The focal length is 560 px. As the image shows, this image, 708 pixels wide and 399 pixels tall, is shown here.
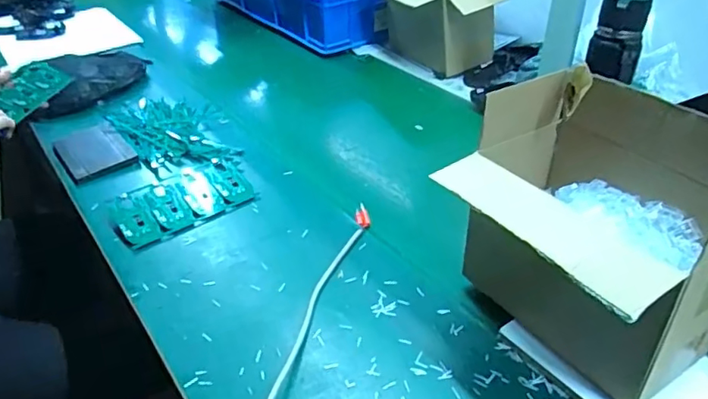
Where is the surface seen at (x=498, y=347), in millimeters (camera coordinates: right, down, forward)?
(149, 153, 580)

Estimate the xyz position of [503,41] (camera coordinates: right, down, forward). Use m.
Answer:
(0.323, -0.341, 1.213)

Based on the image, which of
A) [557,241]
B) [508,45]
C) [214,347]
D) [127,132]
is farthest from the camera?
[508,45]

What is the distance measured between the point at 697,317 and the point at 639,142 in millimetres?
178

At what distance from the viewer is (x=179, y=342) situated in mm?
602

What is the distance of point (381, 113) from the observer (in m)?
1.115

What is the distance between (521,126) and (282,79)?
779mm

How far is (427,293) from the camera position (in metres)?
0.651

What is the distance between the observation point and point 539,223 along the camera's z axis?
474 mm

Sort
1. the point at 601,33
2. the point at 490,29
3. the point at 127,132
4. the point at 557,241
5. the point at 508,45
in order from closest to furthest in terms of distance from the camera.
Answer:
1. the point at 557,241
2. the point at 601,33
3. the point at 127,132
4. the point at 490,29
5. the point at 508,45

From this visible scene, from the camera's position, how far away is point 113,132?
0.963 metres

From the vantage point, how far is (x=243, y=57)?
1.332 m

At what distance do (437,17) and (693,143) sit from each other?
25.19 inches

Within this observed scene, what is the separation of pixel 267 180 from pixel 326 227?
153mm

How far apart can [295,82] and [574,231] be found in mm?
896

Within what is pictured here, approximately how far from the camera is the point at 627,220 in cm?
53.6

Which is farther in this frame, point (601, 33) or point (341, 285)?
point (601, 33)

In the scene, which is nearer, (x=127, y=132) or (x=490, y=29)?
(x=127, y=132)

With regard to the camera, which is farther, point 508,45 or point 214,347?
point 508,45

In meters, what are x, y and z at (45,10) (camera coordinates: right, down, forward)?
(-0.822, -0.503, 1.499)

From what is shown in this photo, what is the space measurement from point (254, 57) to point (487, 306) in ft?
2.949

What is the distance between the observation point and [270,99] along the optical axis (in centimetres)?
123.1

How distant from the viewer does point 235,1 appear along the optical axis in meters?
1.436
